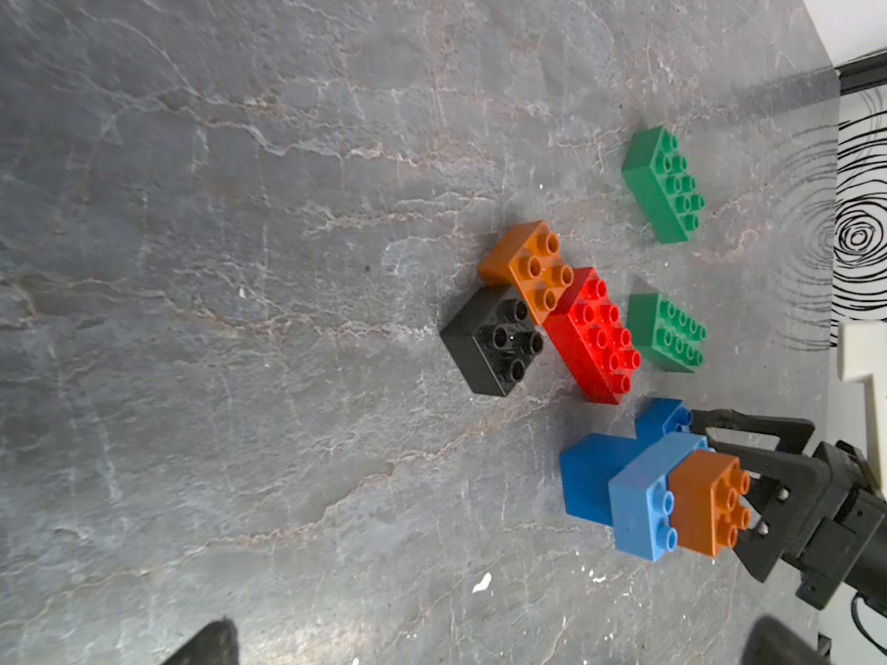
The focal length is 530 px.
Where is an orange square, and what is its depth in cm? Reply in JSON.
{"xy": [709, 483], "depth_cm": 22.1}
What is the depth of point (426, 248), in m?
0.21
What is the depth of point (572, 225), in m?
0.28
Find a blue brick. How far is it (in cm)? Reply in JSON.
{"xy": [642, 500], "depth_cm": 22.4}
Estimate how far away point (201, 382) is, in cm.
15.0
